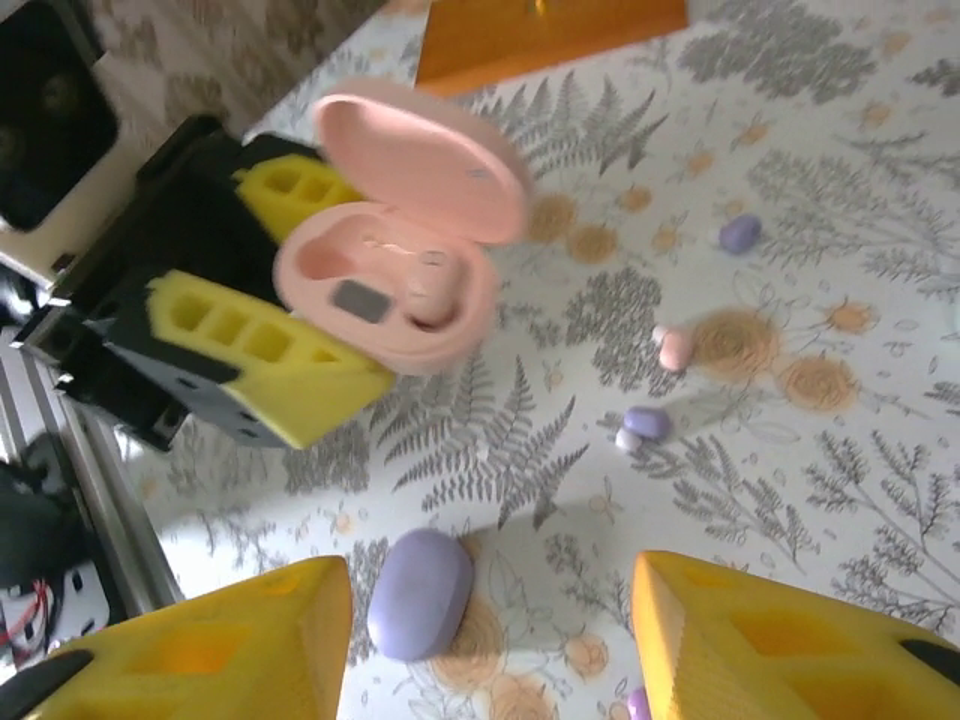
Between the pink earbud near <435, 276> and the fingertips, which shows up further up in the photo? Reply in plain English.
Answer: In the photo, the pink earbud near <435, 276> appears further up.
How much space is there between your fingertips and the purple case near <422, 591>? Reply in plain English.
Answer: Distance from the claw tips to the purple case near <422, 591> is estimated at 18.9 centimeters.
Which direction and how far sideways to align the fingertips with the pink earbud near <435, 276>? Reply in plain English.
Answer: To be in line with the pink earbud near <435, 276>, the fingertips should slide 1.2 centimeters left.
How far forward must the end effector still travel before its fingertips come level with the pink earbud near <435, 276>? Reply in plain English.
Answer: Projected onto the approach axis, the distance from the fingertips to the pink earbud near <435, 276> comes to 6.6 centimeters.
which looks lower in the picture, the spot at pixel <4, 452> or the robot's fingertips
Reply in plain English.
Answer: The robot's fingertips are lower in the picture.
